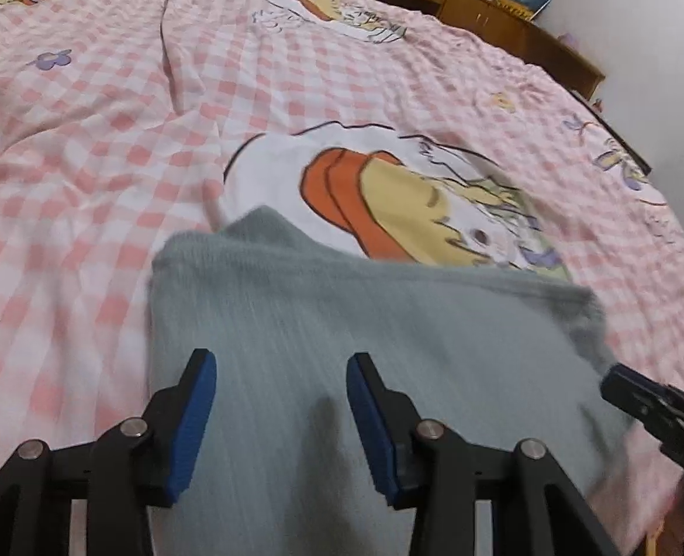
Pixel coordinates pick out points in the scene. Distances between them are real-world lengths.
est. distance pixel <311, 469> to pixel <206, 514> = 4.2 centimetres
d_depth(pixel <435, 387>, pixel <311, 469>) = 3.9 centimetres
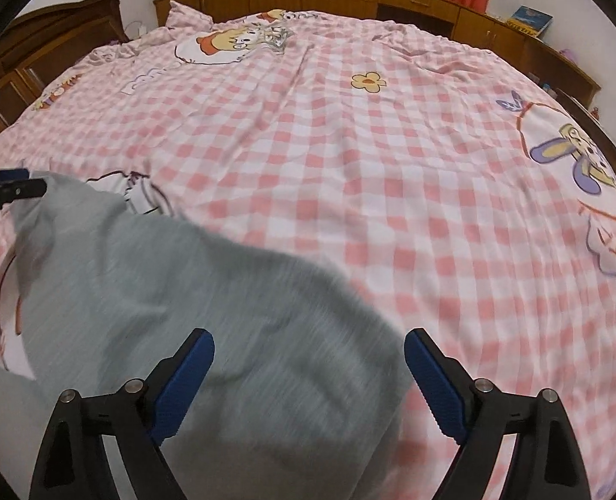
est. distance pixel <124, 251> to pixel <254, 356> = 14.7 centimetres
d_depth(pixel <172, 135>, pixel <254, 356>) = 9.8 centimetres
